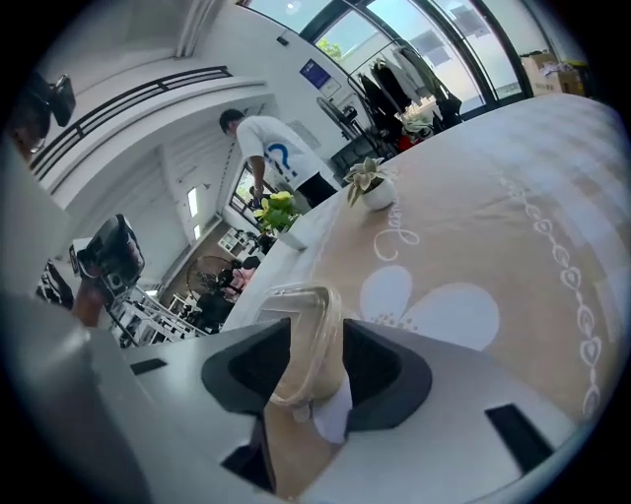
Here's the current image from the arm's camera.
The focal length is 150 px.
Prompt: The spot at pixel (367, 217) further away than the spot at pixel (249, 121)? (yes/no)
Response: No.

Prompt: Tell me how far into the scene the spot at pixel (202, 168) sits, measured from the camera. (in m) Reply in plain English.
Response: In camera coordinates, the spot at pixel (202, 168) has a depth of 2.794m.

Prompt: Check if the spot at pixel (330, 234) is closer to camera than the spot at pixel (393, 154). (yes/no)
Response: Yes.

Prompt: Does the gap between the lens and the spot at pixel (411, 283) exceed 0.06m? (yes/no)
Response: Yes.

